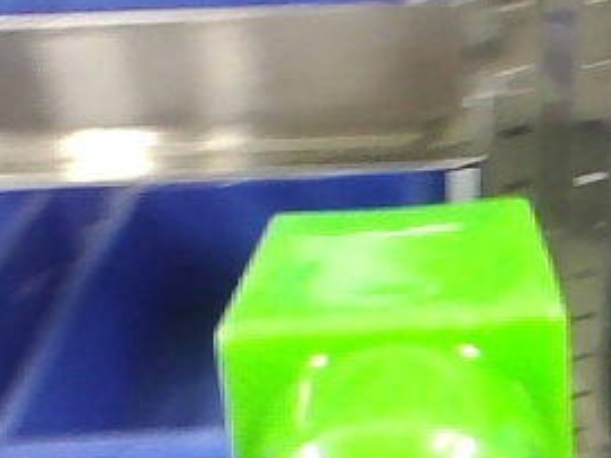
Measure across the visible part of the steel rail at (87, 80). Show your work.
Physical size ≈ 10.1 cm
Opposite edges: (84, 15), (92, 183)
Size in the image = √((92 - 84)² + (183 - 15)²) = 168 px
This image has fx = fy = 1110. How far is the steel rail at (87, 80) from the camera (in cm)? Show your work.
Distance from the camera = focal length × physical size / size in the image = 1110 × 10.1 / 168 = 66.7 cm
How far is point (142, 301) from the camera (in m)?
0.980
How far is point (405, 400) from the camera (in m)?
0.096
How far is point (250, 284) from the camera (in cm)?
11.2
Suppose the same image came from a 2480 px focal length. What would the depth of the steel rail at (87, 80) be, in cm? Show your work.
Distance from the camera = focal length × physical size / size in the image = 2480 × 10.1 / 168 = 149.1 cm
